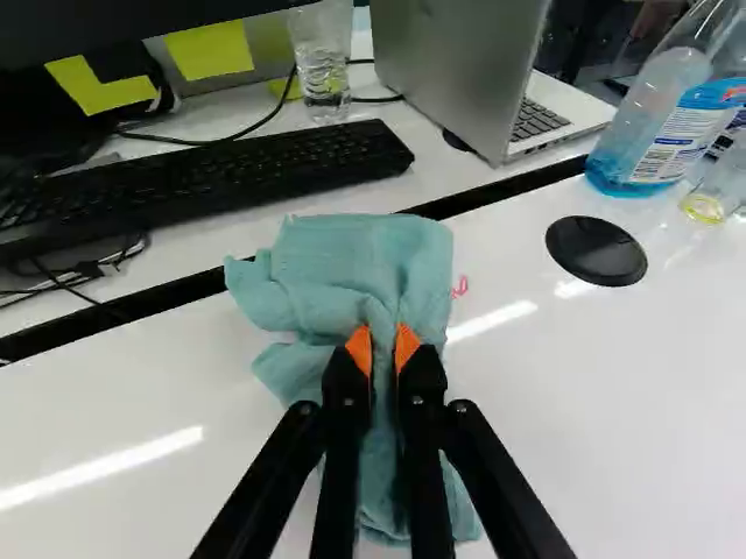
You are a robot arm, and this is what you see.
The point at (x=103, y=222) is 2.8 cm above the table.
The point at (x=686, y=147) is 6.3 cm above the table.
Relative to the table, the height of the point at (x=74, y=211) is 3.2 cm.
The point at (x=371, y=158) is 2.7 cm above the table.
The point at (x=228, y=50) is 10.2 cm above the table.
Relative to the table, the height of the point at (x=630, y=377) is 0.0 cm.
